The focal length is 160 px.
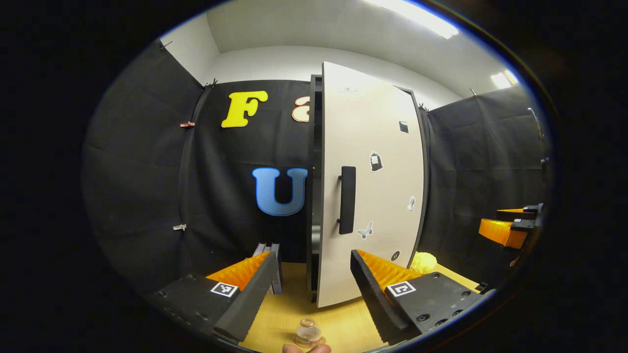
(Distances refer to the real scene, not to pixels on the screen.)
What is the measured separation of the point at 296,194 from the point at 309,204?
1.496 ft

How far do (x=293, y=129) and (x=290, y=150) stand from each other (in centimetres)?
15.3

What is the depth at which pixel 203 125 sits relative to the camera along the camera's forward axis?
79.5 centimetres

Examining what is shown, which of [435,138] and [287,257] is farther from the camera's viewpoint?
[435,138]

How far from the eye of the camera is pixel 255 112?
86.1 centimetres

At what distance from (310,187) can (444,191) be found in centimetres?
122.3

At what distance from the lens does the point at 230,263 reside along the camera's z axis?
0.818 meters

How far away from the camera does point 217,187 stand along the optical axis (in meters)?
0.810

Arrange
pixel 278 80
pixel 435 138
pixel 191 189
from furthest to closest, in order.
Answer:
1. pixel 435 138
2. pixel 278 80
3. pixel 191 189

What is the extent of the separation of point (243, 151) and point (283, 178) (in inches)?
12.11

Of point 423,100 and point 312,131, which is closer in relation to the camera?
point 312,131

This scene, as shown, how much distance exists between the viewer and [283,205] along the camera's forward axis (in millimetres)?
861

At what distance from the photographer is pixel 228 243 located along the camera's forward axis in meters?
0.817

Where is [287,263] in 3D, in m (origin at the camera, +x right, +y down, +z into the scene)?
(-0.157, 0.597, 0.843)

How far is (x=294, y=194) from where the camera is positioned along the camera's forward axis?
868 millimetres

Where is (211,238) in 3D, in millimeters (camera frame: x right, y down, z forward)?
(-656, 436, 797)

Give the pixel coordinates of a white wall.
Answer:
[274, 61]

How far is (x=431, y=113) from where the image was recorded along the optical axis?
105.1 cm
